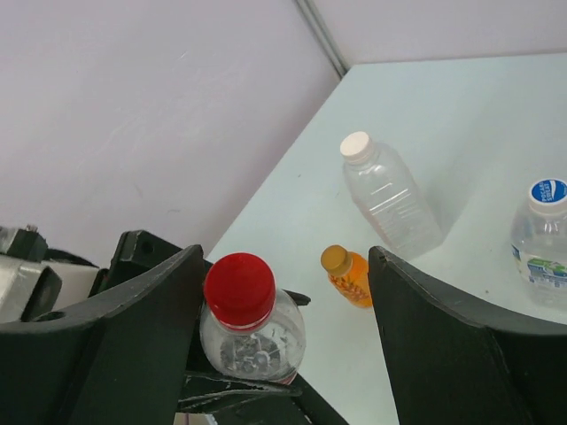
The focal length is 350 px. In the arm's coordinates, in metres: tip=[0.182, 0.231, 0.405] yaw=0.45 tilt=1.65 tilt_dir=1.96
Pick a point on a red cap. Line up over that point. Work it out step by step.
Red cap: pixel (239, 288)
Spot straight below the gripper: below the picture
Offset right in the picture ≈ -0.024 m
Offset up in the picture ≈ -0.008 m (measured parallel to the ground, though from here the point appears above the landing spot)
Picture right, in the arm's axes = (cos(yaw), sin(yaw)) = (cos(0.45), sin(0.45)) = (0.900, 0.435)
Picture up, in the arm's axes = (-sin(yaw), cos(yaw)) = (-0.435, 0.900)
Move = offset right * picture right + offset up * picture up = -0.024 * (0.900, 0.435) + (-0.008) * (-0.435, 0.900) = (-0.018, -0.018) m
Target = tip + move = (0.182, 0.231) + (-0.018, -0.018) = (0.164, 0.213) m
Distance to move = sqrt((-0.018)^2 + (-0.018)^2) = 0.025 m
Lined up before the move (within 0.02 m)? 0.025 >= 0.02, so no
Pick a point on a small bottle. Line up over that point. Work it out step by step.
Small bottle: pixel (538, 257)
Spot straight below the gripper: below the picture
Offset right in the picture ≈ 0.118 m
Offset up in the picture ≈ 0.104 m
Picture right, in the arm's axes = (cos(yaw), sin(yaw)) = (cos(0.45), sin(0.45)) = (0.900, 0.435)
Picture up, in the arm's axes = (-sin(yaw), cos(yaw)) = (-0.435, 0.900)
Move = offset right * picture right + offset up * picture up = 0.118 * (0.900, 0.435) + 0.104 * (-0.435, 0.900) = (0.061, 0.145) m
Target = tip + move = (0.182, 0.231) + (0.061, 0.145) = (0.243, 0.376) m
Distance to move = sqrt(0.061^2 + 0.145^2) = 0.157 m
Lined up before the move (within 0.02 m)? 0.157 >= 0.02, so no
